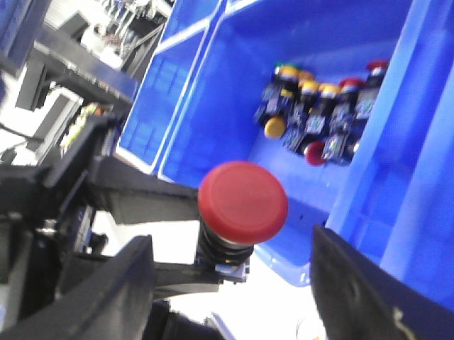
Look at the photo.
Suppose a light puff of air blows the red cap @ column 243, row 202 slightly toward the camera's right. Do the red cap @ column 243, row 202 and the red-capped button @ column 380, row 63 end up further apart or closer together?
closer together
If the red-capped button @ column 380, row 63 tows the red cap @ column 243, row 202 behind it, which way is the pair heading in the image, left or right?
right
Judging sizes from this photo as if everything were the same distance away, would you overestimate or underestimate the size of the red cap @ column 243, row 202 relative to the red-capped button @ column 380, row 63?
overestimate
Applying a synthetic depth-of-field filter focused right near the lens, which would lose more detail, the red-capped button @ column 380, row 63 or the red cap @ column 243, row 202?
the red-capped button
